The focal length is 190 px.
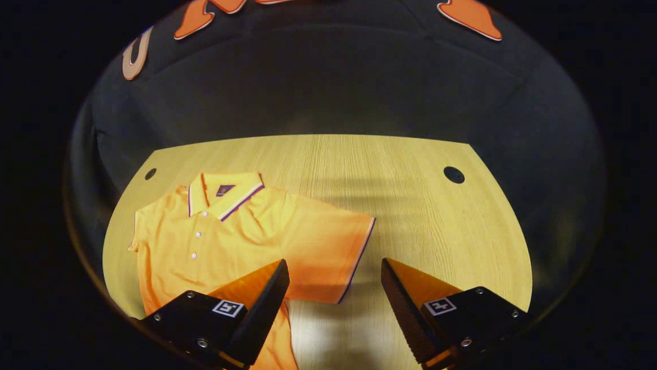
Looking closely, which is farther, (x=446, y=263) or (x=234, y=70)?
(x=234, y=70)

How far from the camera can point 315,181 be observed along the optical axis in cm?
30.8

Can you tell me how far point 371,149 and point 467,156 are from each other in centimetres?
25.9

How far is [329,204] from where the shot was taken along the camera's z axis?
27.2 centimetres

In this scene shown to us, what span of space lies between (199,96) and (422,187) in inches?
20.97

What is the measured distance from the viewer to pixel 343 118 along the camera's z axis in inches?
15.00

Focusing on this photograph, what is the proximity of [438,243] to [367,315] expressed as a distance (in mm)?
145

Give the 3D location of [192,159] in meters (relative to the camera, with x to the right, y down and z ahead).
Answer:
(-0.358, -0.078, 0.379)

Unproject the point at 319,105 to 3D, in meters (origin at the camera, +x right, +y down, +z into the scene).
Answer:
(-0.019, -0.191, 0.353)

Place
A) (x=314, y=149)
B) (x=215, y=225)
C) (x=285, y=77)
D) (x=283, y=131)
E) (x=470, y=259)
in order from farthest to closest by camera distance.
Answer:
(x=283, y=131) → (x=314, y=149) → (x=285, y=77) → (x=215, y=225) → (x=470, y=259)

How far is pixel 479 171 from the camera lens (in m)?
0.320

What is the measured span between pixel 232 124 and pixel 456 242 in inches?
21.23

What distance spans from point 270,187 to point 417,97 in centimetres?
35.8

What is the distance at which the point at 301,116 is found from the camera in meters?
0.381

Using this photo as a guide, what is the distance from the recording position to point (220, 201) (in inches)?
10.90

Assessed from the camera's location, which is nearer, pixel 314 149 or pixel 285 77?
pixel 285 77

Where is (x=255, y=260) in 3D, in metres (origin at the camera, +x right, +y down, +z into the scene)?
(-0.099, 0.115, 0.212)

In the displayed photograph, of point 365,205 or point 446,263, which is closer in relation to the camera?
point 446,263

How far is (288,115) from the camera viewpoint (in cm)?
37.6

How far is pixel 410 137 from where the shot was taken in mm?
414

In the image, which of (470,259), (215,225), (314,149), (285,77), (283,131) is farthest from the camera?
(283,131)

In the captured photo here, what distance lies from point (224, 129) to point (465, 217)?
57.2cm

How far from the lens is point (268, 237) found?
0.779 feet
